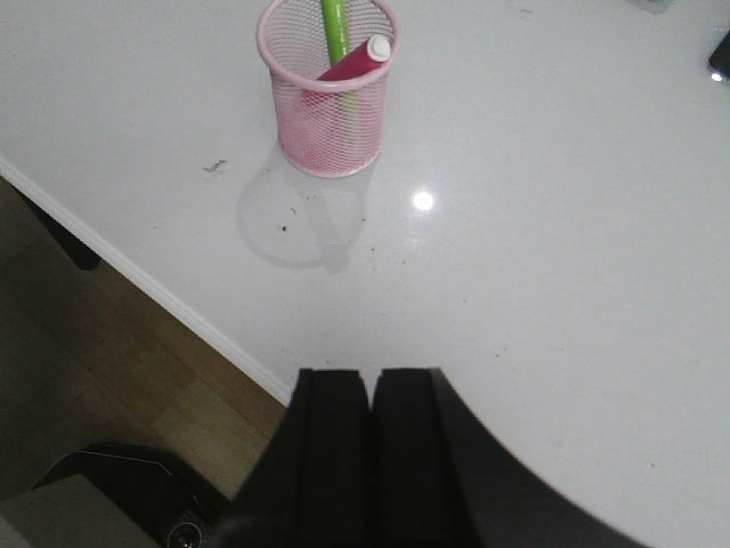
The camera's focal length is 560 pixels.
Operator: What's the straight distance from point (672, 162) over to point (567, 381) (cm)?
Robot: Straight line: 20.5 cm.
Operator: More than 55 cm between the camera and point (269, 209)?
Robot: nope
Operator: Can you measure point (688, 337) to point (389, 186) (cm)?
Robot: Looks like 22.7 cm.
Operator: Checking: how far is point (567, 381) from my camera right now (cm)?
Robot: Somewhere near 36.1 cm.
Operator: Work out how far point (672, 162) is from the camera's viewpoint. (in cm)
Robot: Roughly 44.0 cm.
